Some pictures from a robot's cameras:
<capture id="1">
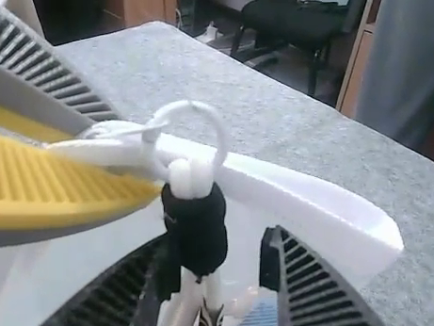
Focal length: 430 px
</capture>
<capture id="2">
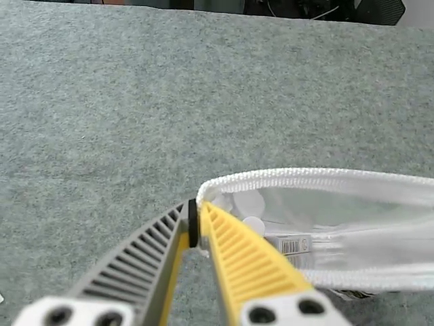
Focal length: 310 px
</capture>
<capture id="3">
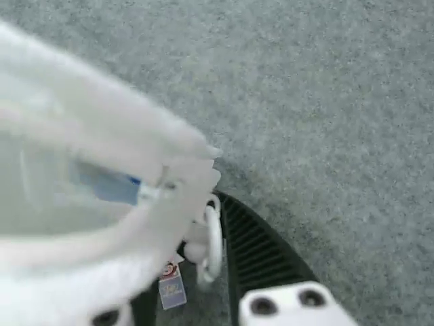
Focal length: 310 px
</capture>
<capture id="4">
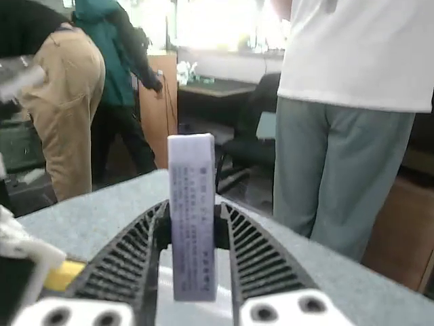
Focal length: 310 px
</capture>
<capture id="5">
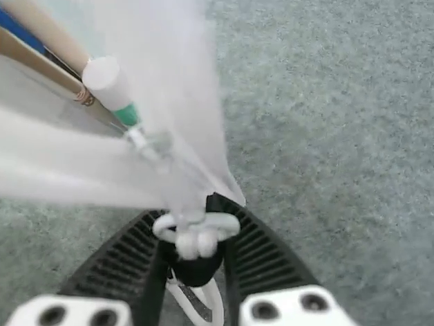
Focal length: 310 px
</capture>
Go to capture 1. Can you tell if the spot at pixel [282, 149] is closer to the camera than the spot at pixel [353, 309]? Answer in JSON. {"answer": false}
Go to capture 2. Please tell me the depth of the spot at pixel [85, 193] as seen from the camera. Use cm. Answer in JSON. {"answer_cm": 30.0}
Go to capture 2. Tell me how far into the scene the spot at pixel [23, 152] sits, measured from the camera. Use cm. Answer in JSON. {"answer_cm": 31.2}
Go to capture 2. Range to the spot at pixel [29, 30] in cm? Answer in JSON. {"answer_cm": 36.7}
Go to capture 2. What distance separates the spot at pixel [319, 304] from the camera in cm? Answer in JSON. {"answer_cm": 7.6}
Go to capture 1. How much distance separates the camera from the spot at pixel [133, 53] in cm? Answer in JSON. {"answer_cm": 69.7}
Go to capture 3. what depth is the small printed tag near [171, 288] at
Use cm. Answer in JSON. {"answer_cm": 20.9}
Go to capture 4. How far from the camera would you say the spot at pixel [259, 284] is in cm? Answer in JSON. {"answer_cm": 8.6}
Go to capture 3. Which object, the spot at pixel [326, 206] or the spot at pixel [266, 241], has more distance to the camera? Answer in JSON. {"answer": "spot at pixel [326, 206]"}
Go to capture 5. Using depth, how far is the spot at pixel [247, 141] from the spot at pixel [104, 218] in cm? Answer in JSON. {"answer_cm": 11.5}
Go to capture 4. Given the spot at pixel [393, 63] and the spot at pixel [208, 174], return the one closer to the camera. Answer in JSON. {"answer": "spot at pixel [208, 174]"}
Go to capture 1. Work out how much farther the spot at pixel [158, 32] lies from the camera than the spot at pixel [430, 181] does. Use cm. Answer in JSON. {"answer_cm": 26.2}
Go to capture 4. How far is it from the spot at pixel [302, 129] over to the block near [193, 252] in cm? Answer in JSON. {"answer_cm": 71.6}
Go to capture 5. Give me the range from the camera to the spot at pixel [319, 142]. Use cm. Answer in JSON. {"answer_cm": 23.6}
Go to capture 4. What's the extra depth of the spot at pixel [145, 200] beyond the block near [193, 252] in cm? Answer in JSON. {"answer_cm": 51.5}
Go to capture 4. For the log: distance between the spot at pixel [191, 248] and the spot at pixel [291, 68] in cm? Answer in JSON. {"answer_cm": 72.6}
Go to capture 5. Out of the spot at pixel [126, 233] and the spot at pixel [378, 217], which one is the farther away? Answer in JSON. {"answer": "spot at pixel [378, 217]"}
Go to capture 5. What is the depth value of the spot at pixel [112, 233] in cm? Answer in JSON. {"answer_cm": 21.0}
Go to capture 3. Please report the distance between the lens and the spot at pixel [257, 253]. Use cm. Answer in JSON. {"answer_cm": 8.0}
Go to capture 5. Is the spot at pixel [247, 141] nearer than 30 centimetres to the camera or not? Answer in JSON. {"answer": true}
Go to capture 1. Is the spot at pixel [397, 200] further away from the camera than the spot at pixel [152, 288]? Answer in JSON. {"answer": true}
